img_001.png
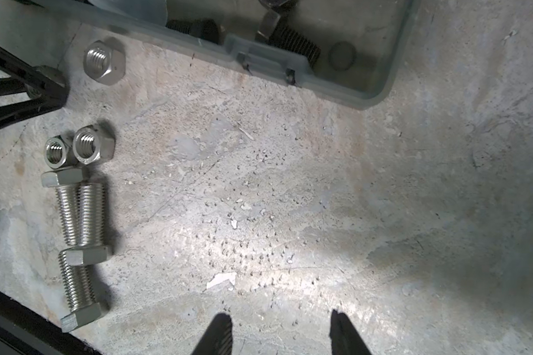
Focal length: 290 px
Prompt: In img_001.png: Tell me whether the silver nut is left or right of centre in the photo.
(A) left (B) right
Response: A

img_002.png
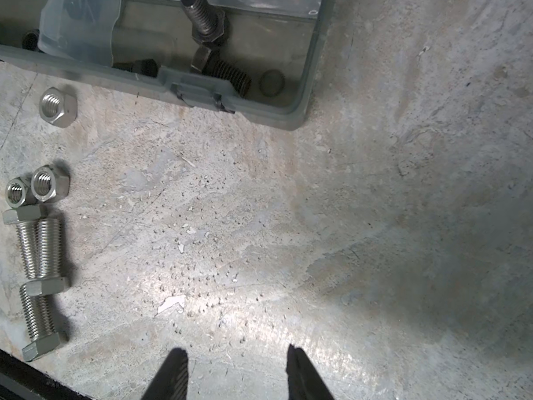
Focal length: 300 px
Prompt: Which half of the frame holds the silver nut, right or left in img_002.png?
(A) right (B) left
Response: B

